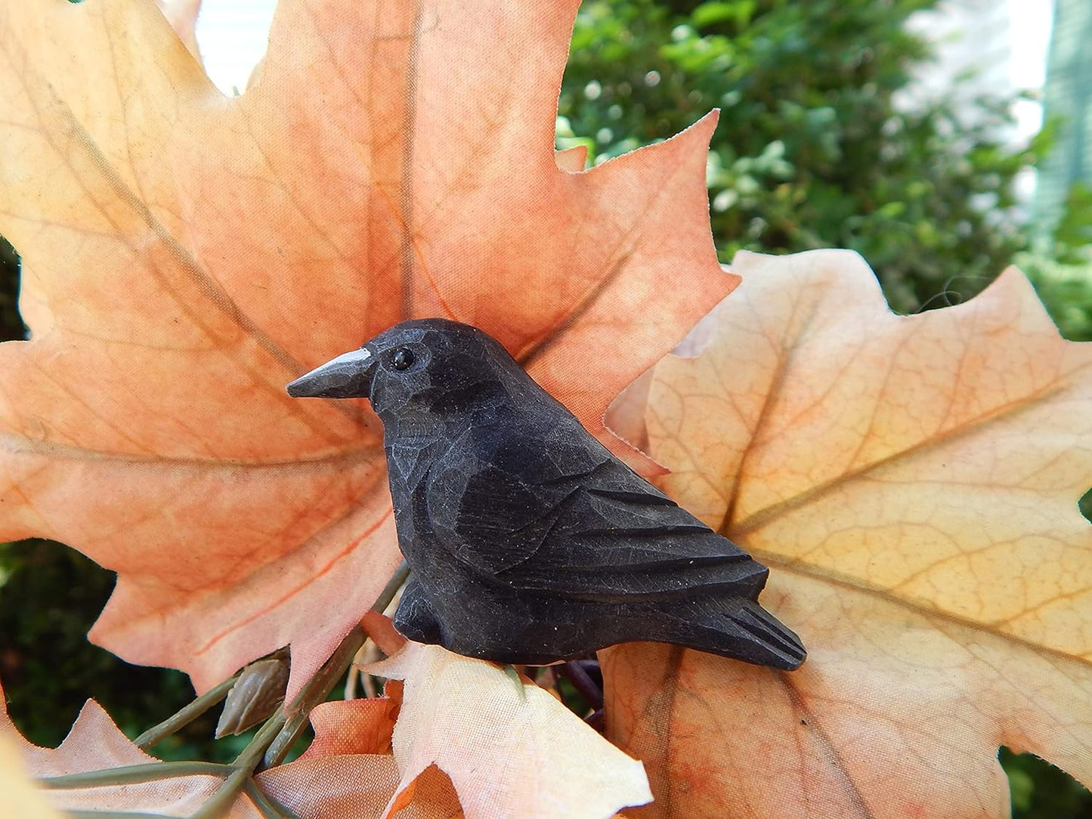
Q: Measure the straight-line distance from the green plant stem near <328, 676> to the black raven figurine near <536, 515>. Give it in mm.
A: It comes to 34 mm.
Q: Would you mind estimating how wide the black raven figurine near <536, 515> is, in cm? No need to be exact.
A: It's about 2 cm across.
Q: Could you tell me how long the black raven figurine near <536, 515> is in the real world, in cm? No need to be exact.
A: I'd guess 5 cm.
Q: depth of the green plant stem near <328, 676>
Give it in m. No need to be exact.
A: Depth: 0.11 m.
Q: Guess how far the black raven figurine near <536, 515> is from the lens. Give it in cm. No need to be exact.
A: Around 9 cm.
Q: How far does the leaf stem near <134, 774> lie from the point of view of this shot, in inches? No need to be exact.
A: The camera is 4 in from the leaf stem near <134, 774>.
